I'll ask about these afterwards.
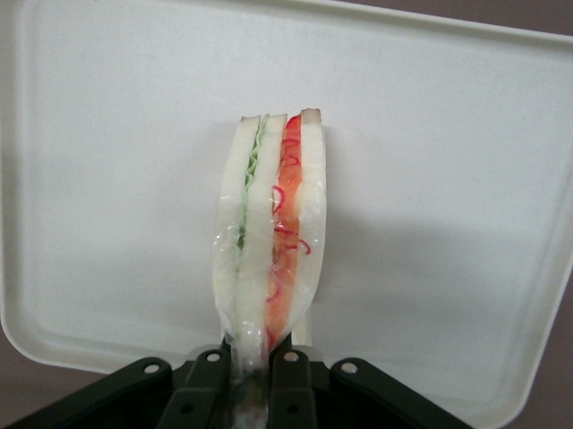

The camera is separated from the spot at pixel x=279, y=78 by 217 mm.
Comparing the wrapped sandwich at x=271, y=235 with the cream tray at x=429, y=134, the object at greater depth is the cream tray.
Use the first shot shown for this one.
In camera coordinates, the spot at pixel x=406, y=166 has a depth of 224 mm.
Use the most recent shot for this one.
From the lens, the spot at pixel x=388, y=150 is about 222 mm away.
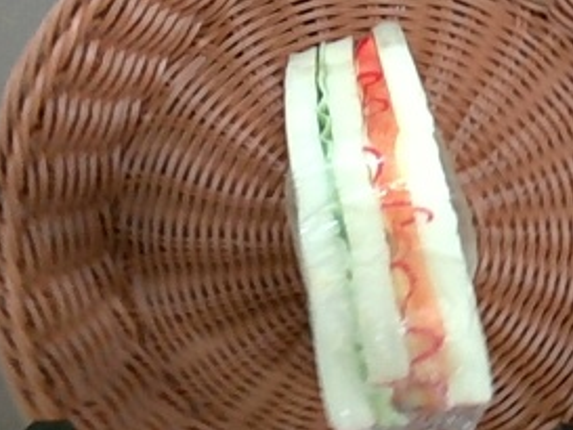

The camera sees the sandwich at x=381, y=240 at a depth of 246 mm.
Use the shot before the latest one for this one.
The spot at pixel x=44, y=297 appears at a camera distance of 255 mm.
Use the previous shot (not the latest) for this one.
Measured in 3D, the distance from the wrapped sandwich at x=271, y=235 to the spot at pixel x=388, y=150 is 125 mm.
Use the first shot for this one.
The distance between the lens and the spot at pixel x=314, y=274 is 135 mm.
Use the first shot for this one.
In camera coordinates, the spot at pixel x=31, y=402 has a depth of 274 mm.
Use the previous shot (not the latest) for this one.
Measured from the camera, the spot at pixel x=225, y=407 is 107 mm away.
